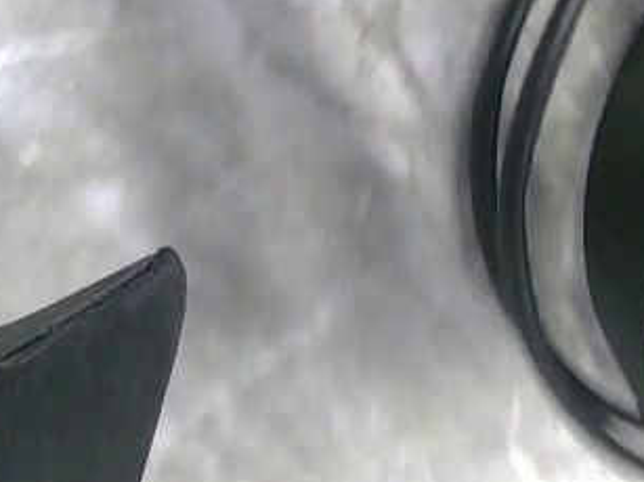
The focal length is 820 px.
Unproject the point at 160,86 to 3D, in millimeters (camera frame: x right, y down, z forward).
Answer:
(-34, -33, 182)

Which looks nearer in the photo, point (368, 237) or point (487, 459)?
point (368, 237)

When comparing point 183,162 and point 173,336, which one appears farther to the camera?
point 183,162

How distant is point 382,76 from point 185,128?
45 millimetres

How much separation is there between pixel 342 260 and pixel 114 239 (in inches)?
2.09

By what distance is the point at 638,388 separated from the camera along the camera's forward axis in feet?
0.63

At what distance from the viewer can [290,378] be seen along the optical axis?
0.22 meters

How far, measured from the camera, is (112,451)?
0.420 ft

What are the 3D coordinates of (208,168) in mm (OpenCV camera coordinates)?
(-25, -17, 191)

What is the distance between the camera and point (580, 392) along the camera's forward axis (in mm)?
228

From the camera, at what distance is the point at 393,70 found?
7.38 inches

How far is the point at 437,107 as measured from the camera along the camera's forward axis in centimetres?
19.3

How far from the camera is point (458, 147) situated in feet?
0.65

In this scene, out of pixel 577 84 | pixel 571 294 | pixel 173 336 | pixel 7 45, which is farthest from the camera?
pixel 571 294

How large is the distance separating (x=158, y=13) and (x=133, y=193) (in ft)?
0.13

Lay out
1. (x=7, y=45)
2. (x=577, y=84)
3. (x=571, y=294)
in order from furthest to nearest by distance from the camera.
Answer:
(x=571, y=294) > (x=577, y=84) > (x=7, y=45)

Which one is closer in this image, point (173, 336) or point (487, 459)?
point (173, 336)

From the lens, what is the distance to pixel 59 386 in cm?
11.1

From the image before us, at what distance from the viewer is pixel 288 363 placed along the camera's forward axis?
215 mm

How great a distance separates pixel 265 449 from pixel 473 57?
115 millimetres

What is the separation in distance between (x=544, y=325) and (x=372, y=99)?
8.2 cm

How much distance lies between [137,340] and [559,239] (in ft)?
0.40

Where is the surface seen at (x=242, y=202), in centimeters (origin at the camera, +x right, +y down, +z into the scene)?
(-1.8, -0.9, 19.5)
